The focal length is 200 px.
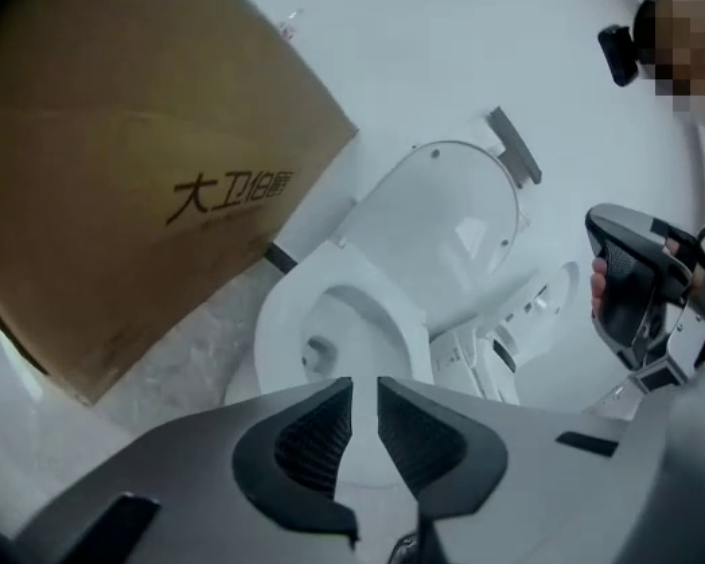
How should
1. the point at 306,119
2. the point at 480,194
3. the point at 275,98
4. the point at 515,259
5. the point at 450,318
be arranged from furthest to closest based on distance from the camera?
the point at 450,318 > the point at 515,259 > the point at 480,194 > the point at 306,119 > the point at 275,98

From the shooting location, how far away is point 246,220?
1.471 feet

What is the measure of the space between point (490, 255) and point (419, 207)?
0.220m

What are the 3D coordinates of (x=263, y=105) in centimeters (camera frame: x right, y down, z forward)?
(-12.1, -22.9, 20.4)

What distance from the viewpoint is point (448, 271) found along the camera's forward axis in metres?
0.470

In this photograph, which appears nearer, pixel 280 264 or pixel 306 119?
pixel 306 119

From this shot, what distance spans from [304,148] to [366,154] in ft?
0.986

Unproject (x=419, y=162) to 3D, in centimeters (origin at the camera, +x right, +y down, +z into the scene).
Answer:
(14.0, -25.8, 38.3)

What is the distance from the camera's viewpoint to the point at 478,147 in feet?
1.149

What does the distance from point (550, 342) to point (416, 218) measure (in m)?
1.003

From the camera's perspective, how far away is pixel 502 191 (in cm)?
38.0

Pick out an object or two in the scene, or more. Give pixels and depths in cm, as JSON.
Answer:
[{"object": "lid", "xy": [454, 221], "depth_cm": 42.3}]

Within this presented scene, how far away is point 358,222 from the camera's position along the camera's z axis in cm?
44.7

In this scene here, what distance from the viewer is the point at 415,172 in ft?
1.288

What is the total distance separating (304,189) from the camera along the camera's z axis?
0.650m

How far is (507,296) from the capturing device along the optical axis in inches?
30.66

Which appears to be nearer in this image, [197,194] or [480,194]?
[197,194]

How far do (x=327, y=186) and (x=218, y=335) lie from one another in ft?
2.012
